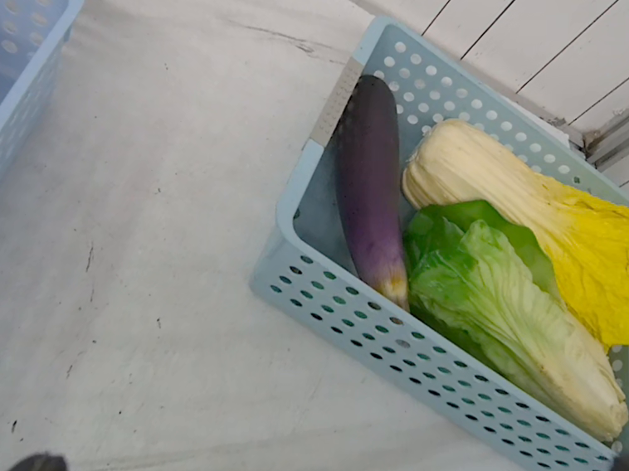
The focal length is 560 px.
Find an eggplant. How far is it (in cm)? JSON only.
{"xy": [368, 128], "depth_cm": 39.9}
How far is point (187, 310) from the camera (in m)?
0.327
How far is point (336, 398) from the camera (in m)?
0.344
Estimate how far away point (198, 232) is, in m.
0.355
